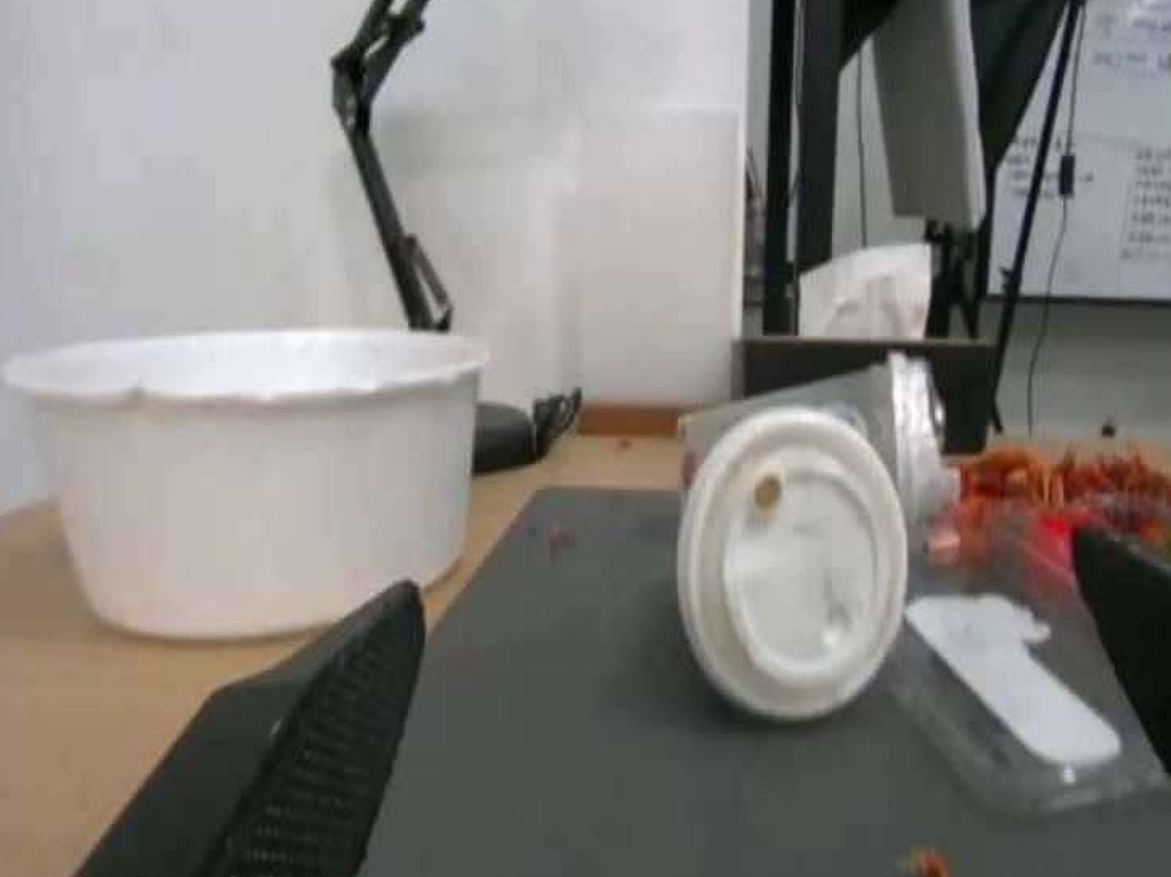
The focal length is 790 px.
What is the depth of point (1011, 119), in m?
1.26
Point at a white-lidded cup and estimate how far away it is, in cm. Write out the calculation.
Position in the image: (792, 562)
Edges: (677, 564), (908, 564)
Size in pixels = 908 − 677 = 231 px
Real size ≈ 8.8 cm
Distance from the camera = focal length × real size ÷ size in pixels = 790 × 8.8 ÷ 231 = 30.1 cm
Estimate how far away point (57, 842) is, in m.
0.24
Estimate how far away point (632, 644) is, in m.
0.36
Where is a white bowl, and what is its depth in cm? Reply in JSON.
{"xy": [252, 473], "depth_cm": 33.5}
